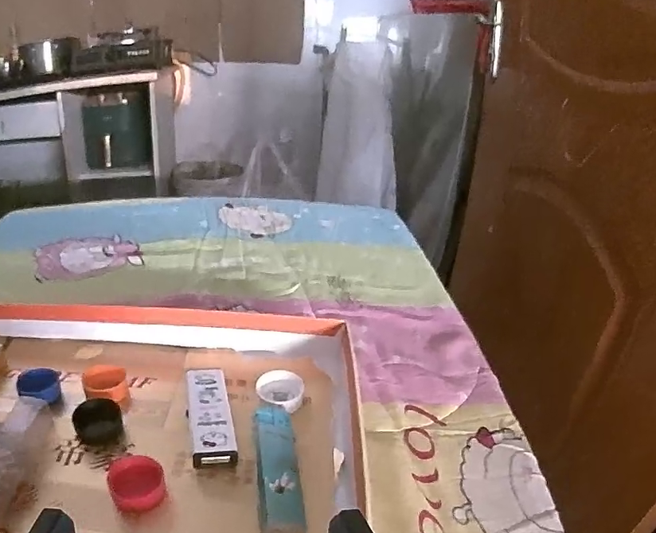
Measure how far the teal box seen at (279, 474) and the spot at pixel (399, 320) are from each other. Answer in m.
0.210 m
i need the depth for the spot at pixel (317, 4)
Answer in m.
1.897 m
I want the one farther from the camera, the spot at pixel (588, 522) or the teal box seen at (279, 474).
the spot at pixel (588, 522)
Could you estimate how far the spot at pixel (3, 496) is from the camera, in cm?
19.3 cm
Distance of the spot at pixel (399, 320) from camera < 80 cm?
yes
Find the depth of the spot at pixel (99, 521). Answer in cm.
20.3 cm
